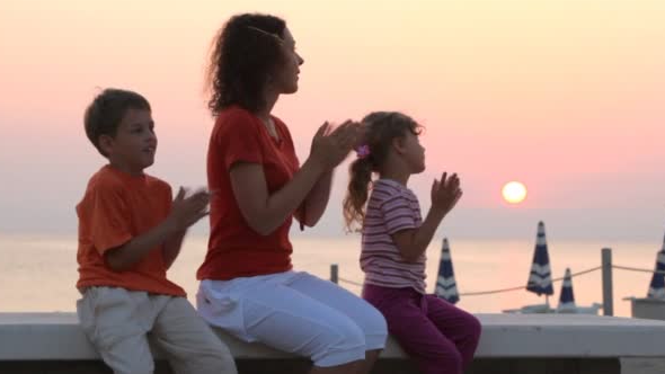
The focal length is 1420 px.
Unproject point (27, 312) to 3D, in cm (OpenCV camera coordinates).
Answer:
(-109, 45, 510)

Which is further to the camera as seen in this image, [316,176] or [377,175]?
[377,175]

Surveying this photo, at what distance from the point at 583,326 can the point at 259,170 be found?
54.7 inches

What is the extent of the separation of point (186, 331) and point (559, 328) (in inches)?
53.7

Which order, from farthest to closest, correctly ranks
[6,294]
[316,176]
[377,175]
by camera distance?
1. [6,294]
2. [377,175]
3. [316,176]

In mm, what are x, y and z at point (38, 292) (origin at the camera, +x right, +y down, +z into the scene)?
(-8763, 3145, 42422)

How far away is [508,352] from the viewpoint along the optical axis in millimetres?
4842

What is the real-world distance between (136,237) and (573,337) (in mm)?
1611

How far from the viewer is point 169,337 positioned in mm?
4277

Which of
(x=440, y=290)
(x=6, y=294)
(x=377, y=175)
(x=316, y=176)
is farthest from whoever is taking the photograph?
(x=6, y=294)

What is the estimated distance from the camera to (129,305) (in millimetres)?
4194

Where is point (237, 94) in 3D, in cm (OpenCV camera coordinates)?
(-30, -29, 449)

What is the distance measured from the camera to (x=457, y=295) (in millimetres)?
16506

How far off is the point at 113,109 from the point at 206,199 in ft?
1.51

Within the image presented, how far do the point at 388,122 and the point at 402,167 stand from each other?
172 millimetres

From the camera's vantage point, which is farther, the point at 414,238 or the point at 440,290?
the point at 440,290

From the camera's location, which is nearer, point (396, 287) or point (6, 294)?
point (396, 287)

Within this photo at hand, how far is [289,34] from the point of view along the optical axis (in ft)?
15.1

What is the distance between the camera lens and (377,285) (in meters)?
4.75

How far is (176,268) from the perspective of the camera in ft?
203

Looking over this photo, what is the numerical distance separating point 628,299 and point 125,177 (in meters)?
13.4

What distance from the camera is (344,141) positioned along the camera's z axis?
4.29 m

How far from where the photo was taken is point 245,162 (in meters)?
4.26
